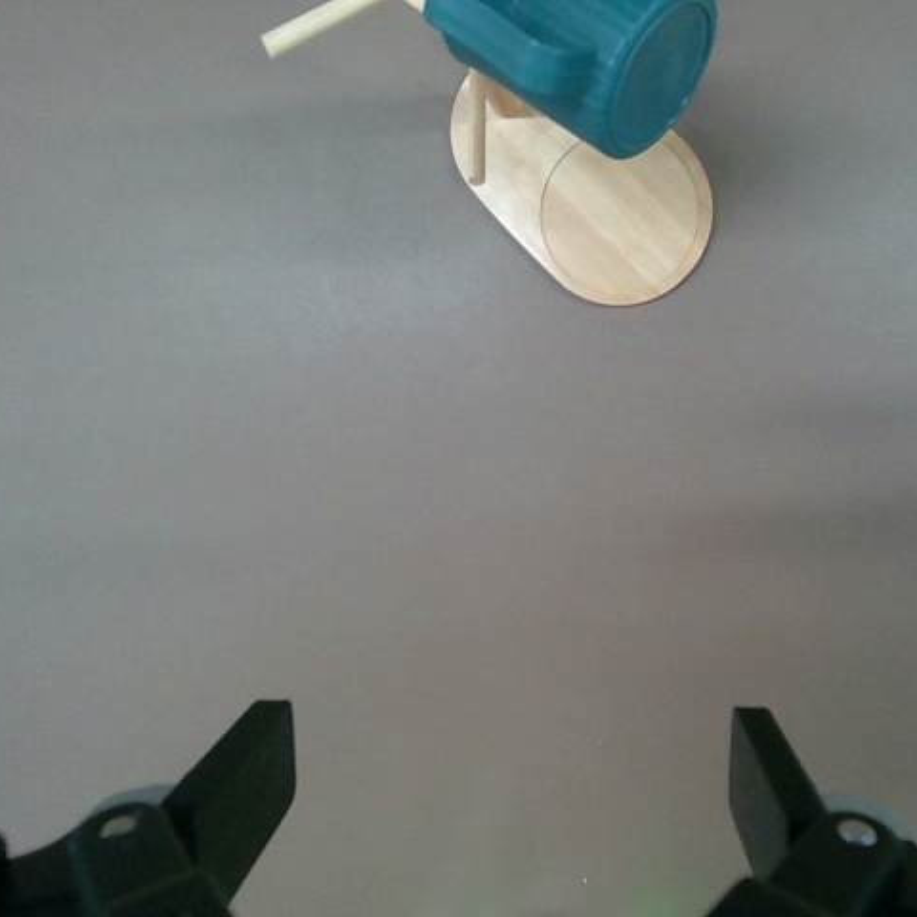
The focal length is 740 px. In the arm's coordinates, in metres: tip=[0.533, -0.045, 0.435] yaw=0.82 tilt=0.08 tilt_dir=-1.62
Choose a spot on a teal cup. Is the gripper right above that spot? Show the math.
Teal cup: at (614, 67)
Where the gripper would land: (584, 467)
Error right in the image ~ 0.025 m
Error up in the image ~ 0.197 m
Image right, in the arm's axes = (cos(yaw), sin(yaw)) = (cos(0.82), sin(0.82)) = (0.682, 0.731)
Image up, in the arm's axes = (-sin(yaw), cos(yaw)) = (-0.731, 0.682)
Move = error right * image right + error up * image up = 0.025 * (0.682, 0.731) + 0.197 * (-0.731, 0.682) = (-0.127, 0.153) m
Target = tip + move = (0.533, -0.045) + (-0.127, 0.153) = (0.406, 0.108) m
Length of the move = sqrt((-0.127)**2 + 0.153**2) = 0.199 m
Lined up (within 0.02 m)? 0.199 >= 0.02, so no
